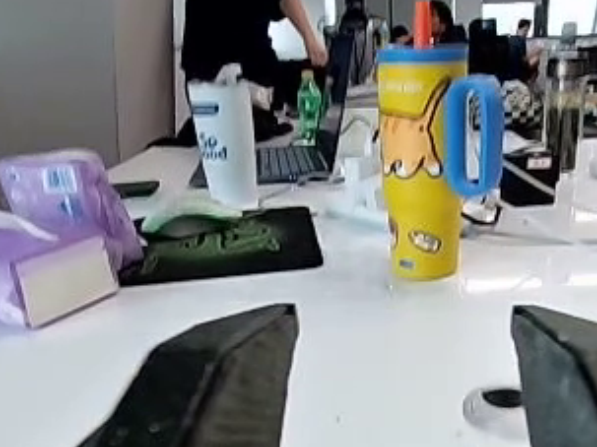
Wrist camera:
The spot at column 430, row 274 is how far from the camera? No need to be exact. Answer in a sentence.
The spot at column 430, row 274 lies at roughly 564 millimeters from the camera.

What's the z-distance of the spot at column 261, row 251 from the camera? No need to be exact. Answer in a sentence.
By my estimate, the spot at column 261, row 251 is 686 millimeters from the camera.

If you measured from the camera, would the spot at column 290, row 319 or the spot at column 215, row 406 be closer? Answer in a sentence.
In the depth comparison of the spot at column 290, row 319 and the spot at column 215, row 406, the closer one is the spot at column 215, row 406.

Which of the spot at column 36, row 180 and the spot at column 489, row 89 is at the greater distance from the camera? Answer in a sentence.
From the camera's viewpoint, the farther of the spot at column 36, row 180 and the spot at column 489, row 89 is the spot at column 36, row 180.

Range to the spot at column 534, row 278? No need to be exact. Answer in a sentence.
Along the camera's viewing axis, the spot at column 534, row 278 is 540 millimeters out.

